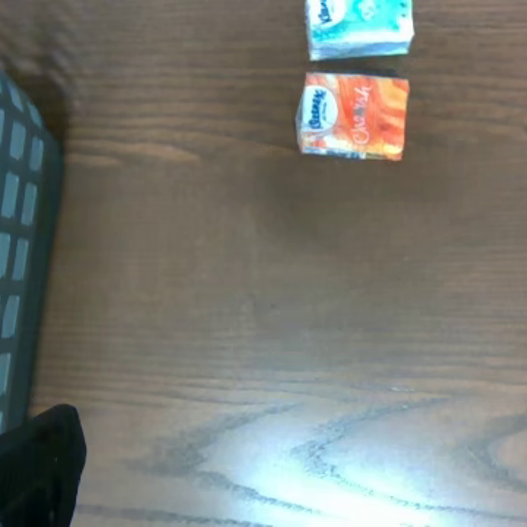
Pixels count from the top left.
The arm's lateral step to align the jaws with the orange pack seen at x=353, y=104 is 32 millimetres right.
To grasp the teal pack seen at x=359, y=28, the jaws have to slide right.
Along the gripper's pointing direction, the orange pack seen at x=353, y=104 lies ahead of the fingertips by 273 millimetres.
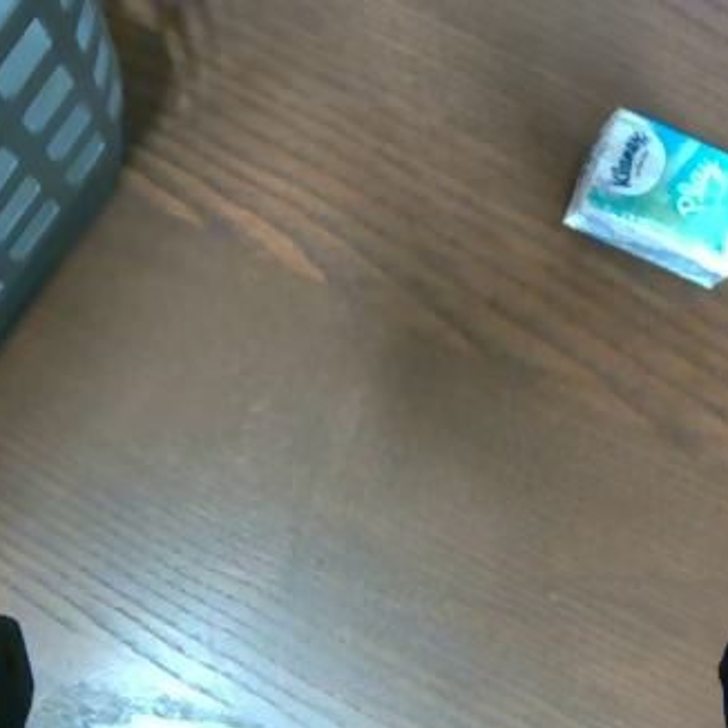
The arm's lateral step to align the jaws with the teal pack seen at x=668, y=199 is 127 millimetres right.
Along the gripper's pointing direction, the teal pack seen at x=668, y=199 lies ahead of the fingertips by 243 millimetres.
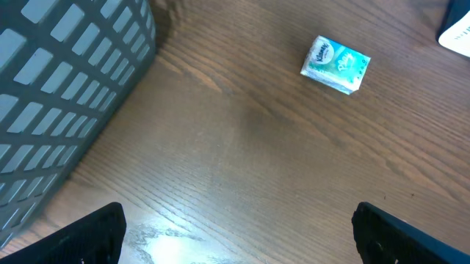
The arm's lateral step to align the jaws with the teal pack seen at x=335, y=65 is 127 millimetres right.
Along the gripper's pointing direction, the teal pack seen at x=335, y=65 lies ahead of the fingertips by 243 millimetres.
